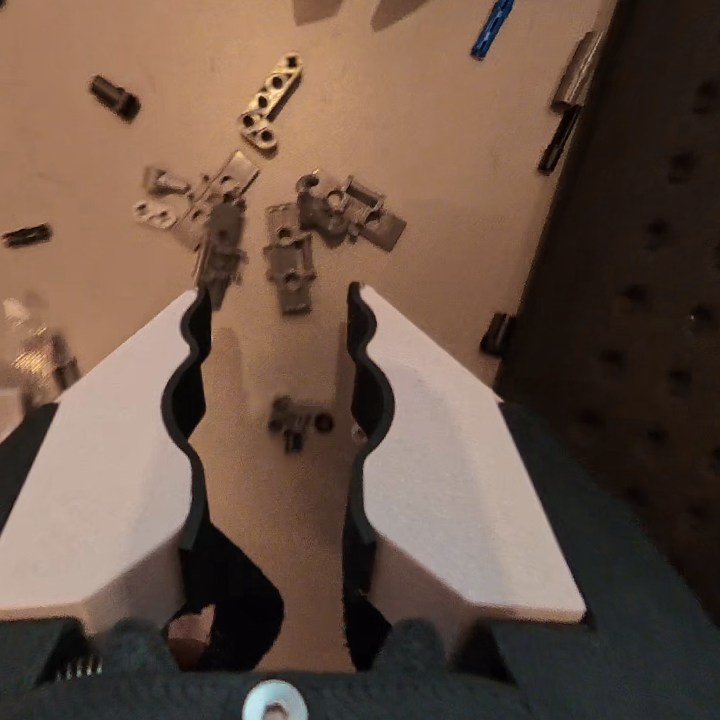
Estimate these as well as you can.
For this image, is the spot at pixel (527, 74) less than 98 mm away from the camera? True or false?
false
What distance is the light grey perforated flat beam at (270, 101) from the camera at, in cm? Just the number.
17.8
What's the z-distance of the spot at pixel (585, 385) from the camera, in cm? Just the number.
19.4
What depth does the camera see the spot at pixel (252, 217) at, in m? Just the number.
0.190
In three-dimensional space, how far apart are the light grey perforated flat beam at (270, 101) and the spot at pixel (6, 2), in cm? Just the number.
9.8
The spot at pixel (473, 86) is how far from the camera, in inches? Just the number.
7.6
